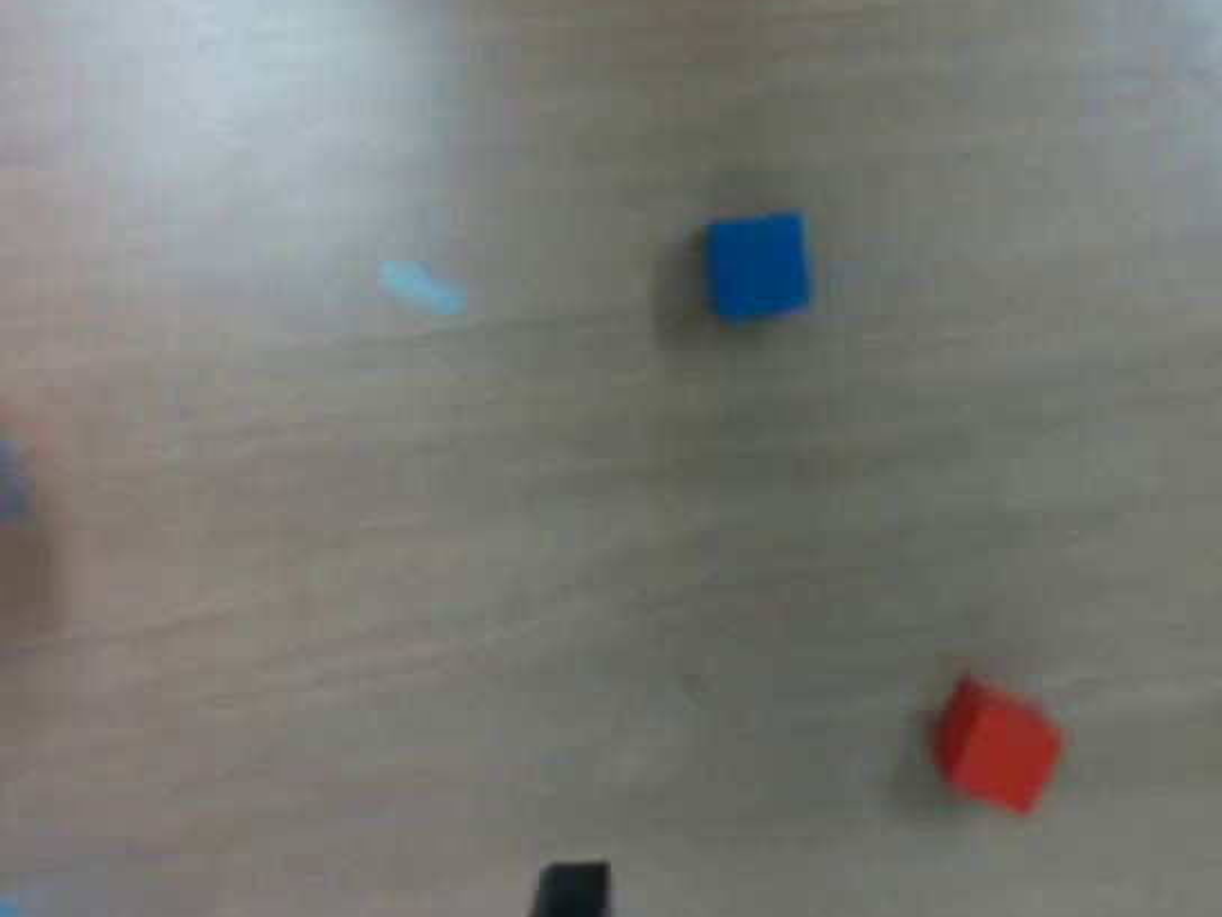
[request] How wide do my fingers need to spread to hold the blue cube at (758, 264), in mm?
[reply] 29 mm
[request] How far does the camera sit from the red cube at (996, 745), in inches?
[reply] 15.2 in
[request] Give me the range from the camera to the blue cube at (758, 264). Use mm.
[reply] 366 mm
